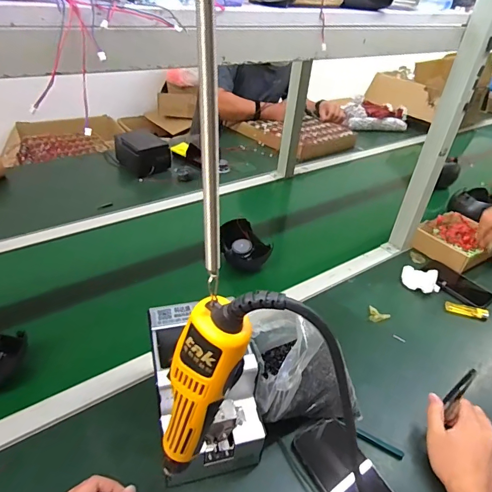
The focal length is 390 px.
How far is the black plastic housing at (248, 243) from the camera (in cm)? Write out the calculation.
Opposite edges: (221, 225), (261, 268)
Physical size ≈ 12.9 cm
Size in the image = √((261 − 221)² + (268 − 225)²) = 59 px
Depth = focal length × physical size ÷ size in the image = 390 × 12.9 ÷ 59 = 85.3 cm
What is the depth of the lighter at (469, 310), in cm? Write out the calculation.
Opposite edges: (444, 306), (489, 316)
Physical size ≈ 9.4 cm
Size in the image = √((489 − 444)² + (316 − 306)²) = 46 px
Depth = focal length × physical size ÷ size in the image = 390 × 9.4 ÷ 46 = 79.7 cm
